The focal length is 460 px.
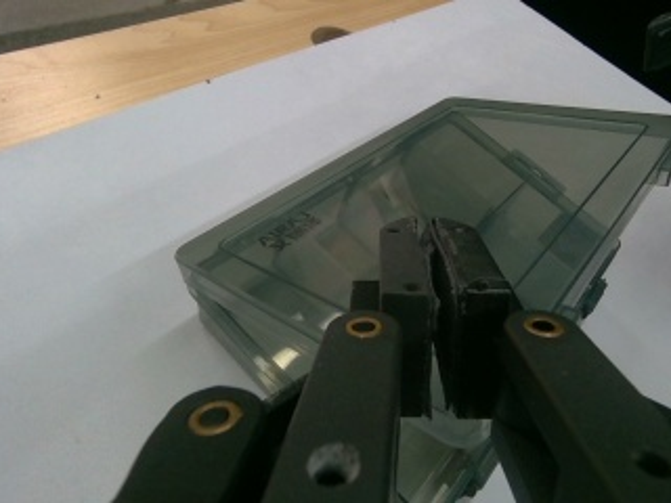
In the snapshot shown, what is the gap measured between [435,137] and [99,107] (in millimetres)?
218

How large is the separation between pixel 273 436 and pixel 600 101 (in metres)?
0.47

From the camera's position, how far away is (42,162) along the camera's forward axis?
0.829 ft

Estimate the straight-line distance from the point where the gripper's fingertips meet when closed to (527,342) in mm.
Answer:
47

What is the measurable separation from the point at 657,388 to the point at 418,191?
0.18m

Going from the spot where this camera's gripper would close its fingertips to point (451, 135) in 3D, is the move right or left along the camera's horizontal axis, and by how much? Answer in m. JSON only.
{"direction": "right", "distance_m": 0.050}

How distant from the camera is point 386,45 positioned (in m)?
0.39

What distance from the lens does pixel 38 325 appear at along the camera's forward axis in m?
0.20

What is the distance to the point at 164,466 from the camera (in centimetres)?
5.3

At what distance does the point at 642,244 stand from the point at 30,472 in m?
0.37

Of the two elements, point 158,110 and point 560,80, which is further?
point 560,80

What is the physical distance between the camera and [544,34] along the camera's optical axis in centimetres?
46.6

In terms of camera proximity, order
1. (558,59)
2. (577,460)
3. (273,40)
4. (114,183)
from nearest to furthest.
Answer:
(577,460) → (114,183) → (273,40) → (558,59)

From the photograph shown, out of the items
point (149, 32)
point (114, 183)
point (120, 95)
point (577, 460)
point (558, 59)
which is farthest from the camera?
point (558, 59)

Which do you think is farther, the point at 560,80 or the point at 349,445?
the point at 560,80

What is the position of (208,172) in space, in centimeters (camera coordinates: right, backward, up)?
(-7.2, -27.1, 4.6)

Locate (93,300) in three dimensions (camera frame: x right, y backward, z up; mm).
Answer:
(-108, -216, -22)

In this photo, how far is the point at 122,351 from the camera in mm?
205

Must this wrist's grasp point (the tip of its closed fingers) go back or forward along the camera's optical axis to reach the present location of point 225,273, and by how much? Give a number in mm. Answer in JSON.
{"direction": "forward", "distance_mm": 75}

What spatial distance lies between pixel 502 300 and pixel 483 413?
0.02 metres

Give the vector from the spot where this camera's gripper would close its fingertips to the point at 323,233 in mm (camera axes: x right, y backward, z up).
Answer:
(-25, -101, 10)

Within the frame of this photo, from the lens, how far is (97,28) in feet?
4.53

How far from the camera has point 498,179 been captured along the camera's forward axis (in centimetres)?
24.8

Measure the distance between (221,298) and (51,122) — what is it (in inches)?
7.78

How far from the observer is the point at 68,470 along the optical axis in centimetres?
17.7

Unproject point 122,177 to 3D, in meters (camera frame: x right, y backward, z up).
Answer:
(-0.114, -0.258, 0.040)

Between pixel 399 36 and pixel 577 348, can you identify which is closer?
pixel 577 348
